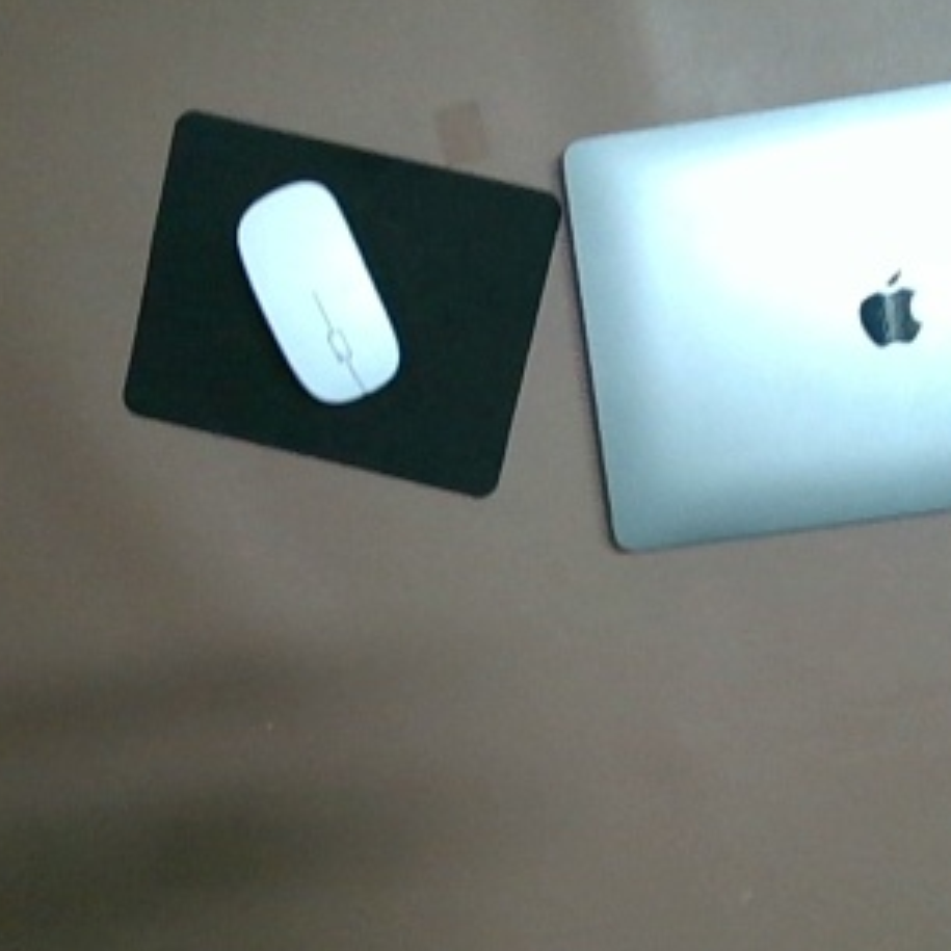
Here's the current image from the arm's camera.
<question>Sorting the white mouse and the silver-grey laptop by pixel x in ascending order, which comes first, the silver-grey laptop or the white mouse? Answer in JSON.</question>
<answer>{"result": "the white mouse"}</answer>
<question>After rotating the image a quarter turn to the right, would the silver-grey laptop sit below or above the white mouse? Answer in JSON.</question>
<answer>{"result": "below"}</answer>
